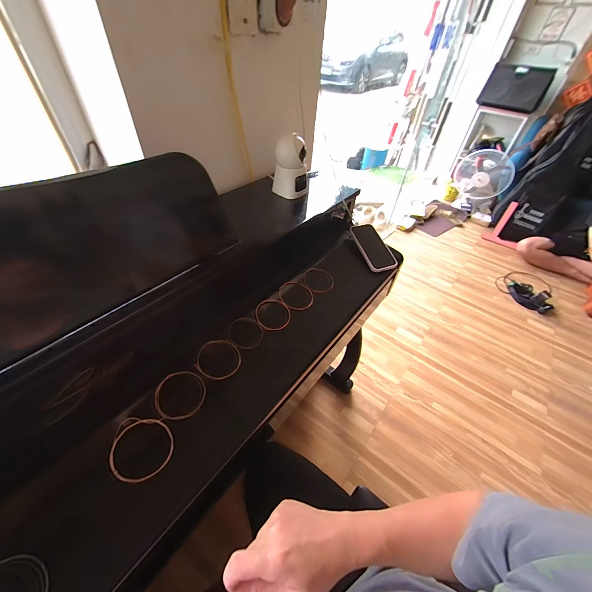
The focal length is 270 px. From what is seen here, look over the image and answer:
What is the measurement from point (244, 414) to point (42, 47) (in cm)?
85.5

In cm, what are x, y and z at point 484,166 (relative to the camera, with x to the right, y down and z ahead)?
(142.5, -97.9, 203.8)

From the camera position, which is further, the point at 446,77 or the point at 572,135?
the point at 572,135

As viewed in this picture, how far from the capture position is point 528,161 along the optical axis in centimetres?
208.5

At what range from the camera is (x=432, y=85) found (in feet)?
5.388

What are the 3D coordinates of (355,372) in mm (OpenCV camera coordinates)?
(296, 376, 1335)

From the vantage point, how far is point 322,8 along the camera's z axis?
646 mm

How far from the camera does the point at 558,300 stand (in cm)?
163.8

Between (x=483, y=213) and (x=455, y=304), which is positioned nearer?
(x=455, y=304)

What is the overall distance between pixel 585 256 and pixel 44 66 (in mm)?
2568

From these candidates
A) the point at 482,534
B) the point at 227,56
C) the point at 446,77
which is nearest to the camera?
the point at 482,534

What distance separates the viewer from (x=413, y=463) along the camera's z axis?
1.077 meters

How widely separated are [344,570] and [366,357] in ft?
3.760

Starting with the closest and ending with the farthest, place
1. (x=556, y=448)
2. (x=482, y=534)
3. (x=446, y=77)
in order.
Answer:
(x=482, y=534)
(x=556, y=448)
(x=446, y=77)

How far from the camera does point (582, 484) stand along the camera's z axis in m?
1.056

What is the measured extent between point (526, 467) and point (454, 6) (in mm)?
2212

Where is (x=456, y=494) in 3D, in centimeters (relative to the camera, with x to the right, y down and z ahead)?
(21.0, 26.0, 35.3)

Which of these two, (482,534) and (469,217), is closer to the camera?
(482,534)

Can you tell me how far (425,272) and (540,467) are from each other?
1135mm

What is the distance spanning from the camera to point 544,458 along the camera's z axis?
110.8cm

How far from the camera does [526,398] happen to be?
127.0 centimetres

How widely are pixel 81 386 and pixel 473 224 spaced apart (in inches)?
104.16

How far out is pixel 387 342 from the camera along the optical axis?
145.2cm
